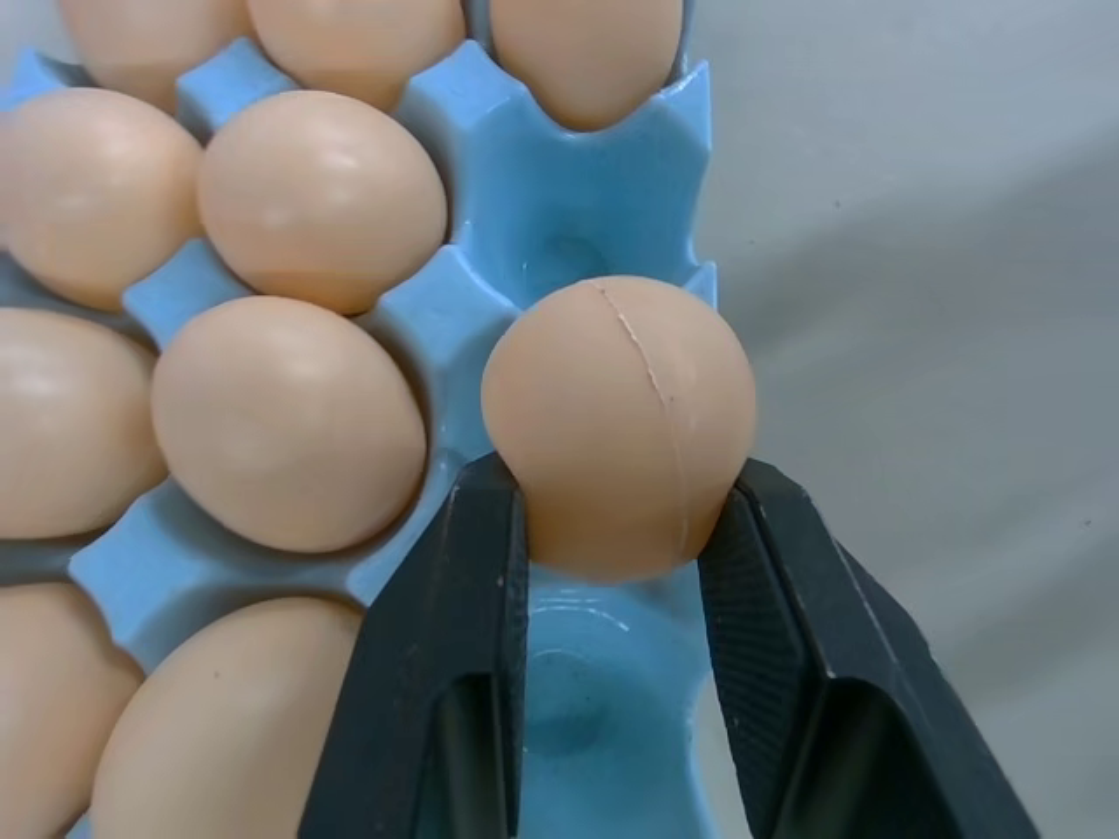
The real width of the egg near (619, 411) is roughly 30 mm.
